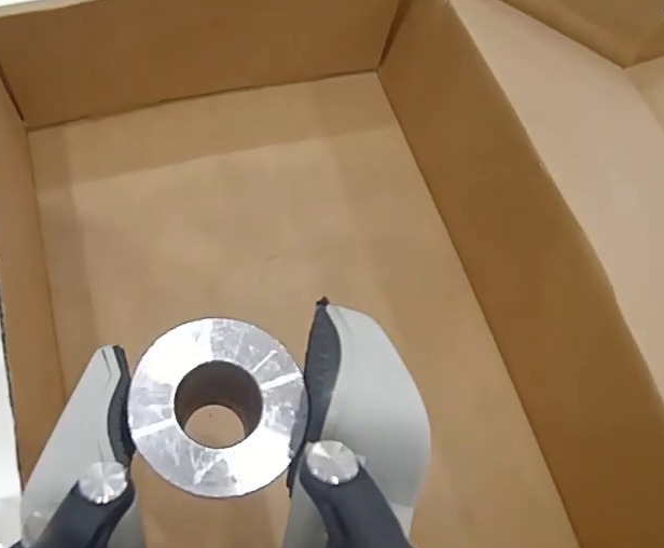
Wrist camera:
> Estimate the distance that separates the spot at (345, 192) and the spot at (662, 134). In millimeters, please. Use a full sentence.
The distance of the spot at (345, 192) from the spot at (662, 134) is about 221 mm.
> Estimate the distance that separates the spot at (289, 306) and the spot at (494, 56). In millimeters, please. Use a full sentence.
The distance of the spot at (289, 306) from the spot at (494, 56) is about 141 mm.
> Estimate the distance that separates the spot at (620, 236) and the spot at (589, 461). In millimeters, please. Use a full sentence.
The distance of the spot at (620, 236) from the spot at (589, 461) is about 90 mm.
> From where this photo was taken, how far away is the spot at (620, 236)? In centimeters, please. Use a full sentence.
The depth of the spot at (620, 236) is 22.5 cm.
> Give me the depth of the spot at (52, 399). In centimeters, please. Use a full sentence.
The depth of the spot at (52, 399) is 18.2 cm.
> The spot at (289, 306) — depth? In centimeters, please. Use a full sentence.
The spot at (289, 306) has a depth from the camera of 24.4 cm.
